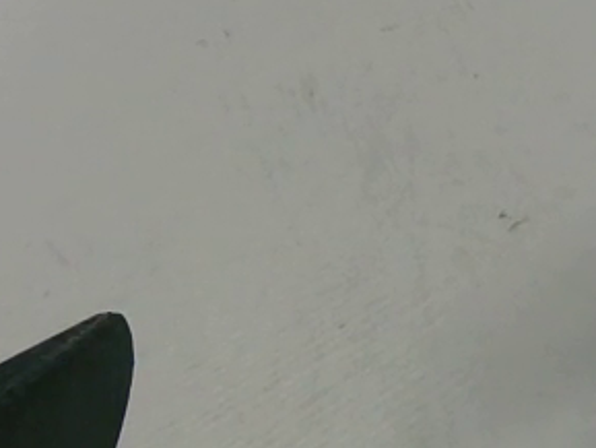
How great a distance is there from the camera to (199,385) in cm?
38.4

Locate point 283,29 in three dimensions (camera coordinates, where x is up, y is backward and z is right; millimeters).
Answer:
(110, -465, -7)

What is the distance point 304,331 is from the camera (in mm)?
372

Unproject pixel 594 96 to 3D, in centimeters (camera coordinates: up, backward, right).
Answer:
(5.9, -36.0, 13.6)

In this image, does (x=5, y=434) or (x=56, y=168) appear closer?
(x=5, y=434)

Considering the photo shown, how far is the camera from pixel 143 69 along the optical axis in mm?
500

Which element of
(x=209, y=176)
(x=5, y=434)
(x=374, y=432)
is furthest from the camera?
(x=209, y=176)

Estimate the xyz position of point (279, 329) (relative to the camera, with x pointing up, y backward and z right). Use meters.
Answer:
(-0.049, -0.378, -0.008)

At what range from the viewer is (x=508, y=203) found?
1.168 ft

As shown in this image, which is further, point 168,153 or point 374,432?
point 168,153

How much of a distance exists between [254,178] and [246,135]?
0.029 meters

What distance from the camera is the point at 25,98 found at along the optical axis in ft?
1.758

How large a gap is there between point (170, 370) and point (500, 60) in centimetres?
21.9

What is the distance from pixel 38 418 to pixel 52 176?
0.396m

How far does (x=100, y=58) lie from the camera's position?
522mm

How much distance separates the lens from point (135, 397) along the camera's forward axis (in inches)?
15.62

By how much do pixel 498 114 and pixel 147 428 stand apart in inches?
8.68

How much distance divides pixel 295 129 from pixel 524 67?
4.78 inches

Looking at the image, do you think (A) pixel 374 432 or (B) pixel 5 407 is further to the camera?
(A) pixel 374 432

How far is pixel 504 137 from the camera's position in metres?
0.372

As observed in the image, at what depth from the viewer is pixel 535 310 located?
1.078ft

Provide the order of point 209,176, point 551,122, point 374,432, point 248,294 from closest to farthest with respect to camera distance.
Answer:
point 374,432
point 551,122
point 248,294
point 209,176

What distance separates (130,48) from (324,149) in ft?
0.552
